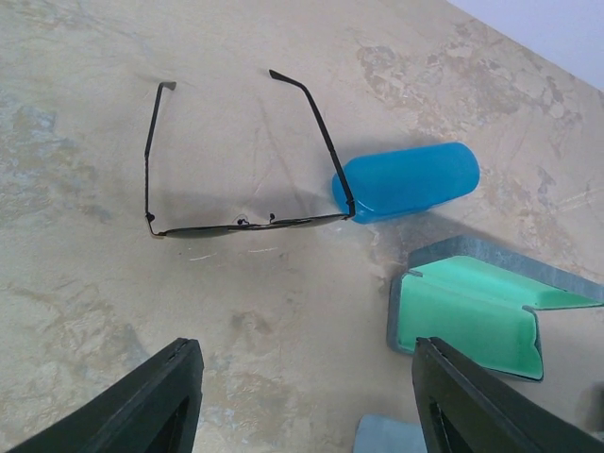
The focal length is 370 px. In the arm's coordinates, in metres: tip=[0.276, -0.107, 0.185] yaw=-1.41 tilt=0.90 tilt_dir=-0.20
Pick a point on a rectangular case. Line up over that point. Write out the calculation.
Rectangular case: at (472, 316)
Where the gripper would land: (203, 367)
Gap right in the picture ≈ 0.242 m
Gap up in the picture ≈ 0.045 m
Picture right, in the arm's axes = (cos(yaw), sin(yaw)) = (cos(-1.41), sin(-1.41)) = (0.160, -0.987)
Picture up, in the arm's axes = (-sin(yaw), cos(yaw)) = (0.987, 0.160)
Move = gap right · picture right + gap up · picture up = 0.242 · (0.160, -0.987) + 0.045 · (0.987, 0.160) = (0.083, -0.232) m
New position = tip + move = (0.276, -0.107) + (0.083, -0.232) = (0.359, -0.339) m
Length of the move = √(0.083² + (-0.232)²) = 0.246 m
Lined up before moving (within 0.02 m)? 0.246 ≥ 0.02, so no
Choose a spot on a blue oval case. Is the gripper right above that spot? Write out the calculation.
Blue oval case: at (406, 182)
Where the gripper would land: (203, 367)
Gap right in the picture ≈ 0.152 m
Gap up in the picture ≈ 0.150 m
Picture right, in the arm's axes = (cos(yaw), sin(yaw)) = (cos(-1.41), sin(-1.41)) = (0.160, -0.987)
Picture up, in the arm's axes = (-sin(yaw), cos(yaw)) = (0.987, 0.160)
Move = gap right · picture right + gap up · picture up = 0.152 · (0.160, -0.987) + 0.150 · (0.987, 0.160) = (0.172, -0.126) m
New position = tip + move = (0.276, -0.107) + (0.172, -0.126) = (0.448, -0.233) m
Length of the move = √(0.172² + (-0.126)²) = 0.213 m
Lined up (within 0.02 m)? 0.213 ≥ 0.02, so no
